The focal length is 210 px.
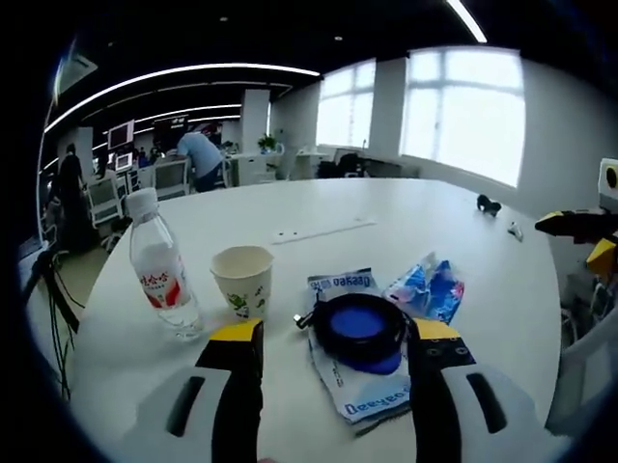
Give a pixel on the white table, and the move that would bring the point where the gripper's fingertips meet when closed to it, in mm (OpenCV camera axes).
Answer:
[320, 207], offset (-28, -146, 520)

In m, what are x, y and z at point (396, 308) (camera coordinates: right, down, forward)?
(0.087, 0.091, 0.245)

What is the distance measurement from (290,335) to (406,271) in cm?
24.1

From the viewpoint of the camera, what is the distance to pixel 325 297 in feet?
0.850

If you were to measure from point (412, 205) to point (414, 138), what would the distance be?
2245 millimetres

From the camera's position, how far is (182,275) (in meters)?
0.165

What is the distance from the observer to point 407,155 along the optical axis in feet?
8.439

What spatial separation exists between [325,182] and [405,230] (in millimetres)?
589

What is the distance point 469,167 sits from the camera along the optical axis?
6.239ft

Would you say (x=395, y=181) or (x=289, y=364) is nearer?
(x=289, y=364)

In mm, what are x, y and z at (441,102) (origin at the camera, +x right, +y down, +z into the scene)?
(1444, -1744, 1912)

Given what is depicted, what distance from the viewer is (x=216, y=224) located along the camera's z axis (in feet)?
1.593

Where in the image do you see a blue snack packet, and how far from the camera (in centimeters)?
(426, 287), 23.4 centimeters

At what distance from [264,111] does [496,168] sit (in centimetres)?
555.0

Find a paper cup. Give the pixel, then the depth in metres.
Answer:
[241, 281], 0.189 metres

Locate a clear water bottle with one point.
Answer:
[160, 281]

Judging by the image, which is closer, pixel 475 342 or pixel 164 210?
pixel 475 342

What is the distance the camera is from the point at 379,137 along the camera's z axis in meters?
2.887

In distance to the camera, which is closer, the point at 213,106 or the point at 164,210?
the point at 164,210

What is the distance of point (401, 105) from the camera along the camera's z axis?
7.817 feet

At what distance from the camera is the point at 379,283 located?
326 mm
